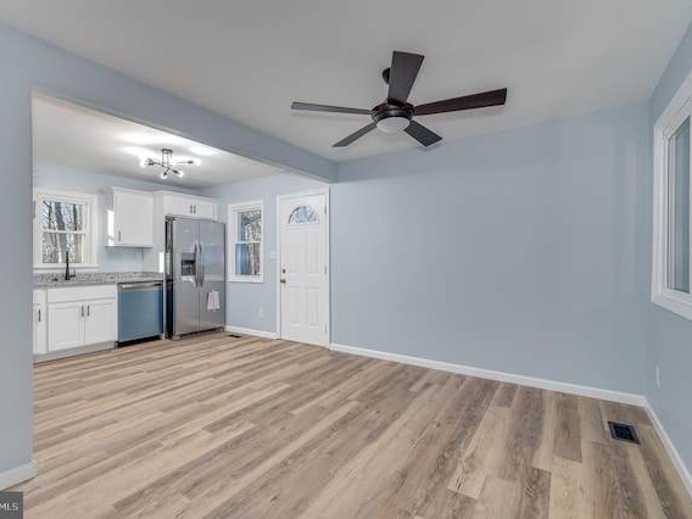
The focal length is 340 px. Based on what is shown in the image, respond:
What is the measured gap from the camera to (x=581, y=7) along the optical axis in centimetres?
182

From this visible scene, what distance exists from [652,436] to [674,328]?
825mm

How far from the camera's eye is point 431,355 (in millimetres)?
3887

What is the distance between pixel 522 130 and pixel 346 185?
207cm

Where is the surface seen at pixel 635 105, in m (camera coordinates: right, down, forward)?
(2.42, -1.30, 2.98)

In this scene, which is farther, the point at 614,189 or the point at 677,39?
the point at 614,189

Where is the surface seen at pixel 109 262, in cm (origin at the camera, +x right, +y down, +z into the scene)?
(-367, 5, 503)

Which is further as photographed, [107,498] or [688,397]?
[688,397]

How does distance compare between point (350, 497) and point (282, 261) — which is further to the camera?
point (282, 261)

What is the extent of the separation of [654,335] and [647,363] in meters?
0.35

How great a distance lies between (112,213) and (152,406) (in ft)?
11.0

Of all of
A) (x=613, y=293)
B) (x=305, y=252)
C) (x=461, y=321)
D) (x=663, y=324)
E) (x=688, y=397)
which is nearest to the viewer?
(x=688, y=397)

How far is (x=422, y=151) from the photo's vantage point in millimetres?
3956

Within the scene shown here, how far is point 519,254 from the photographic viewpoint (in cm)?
344

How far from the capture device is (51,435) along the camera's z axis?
2.23m

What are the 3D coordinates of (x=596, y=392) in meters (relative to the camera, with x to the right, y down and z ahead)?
(2.20, 1.18, 3.10)

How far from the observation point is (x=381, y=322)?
4225mm

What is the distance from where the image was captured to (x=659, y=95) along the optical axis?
2.62 meters

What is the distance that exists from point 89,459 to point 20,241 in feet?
4.46

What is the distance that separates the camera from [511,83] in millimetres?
2594

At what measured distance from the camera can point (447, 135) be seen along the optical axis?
11.8 feet

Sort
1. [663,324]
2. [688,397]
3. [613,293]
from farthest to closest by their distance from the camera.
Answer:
1. [613,293]
2. [663,324]
3. [688,397]

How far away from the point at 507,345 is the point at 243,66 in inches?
134
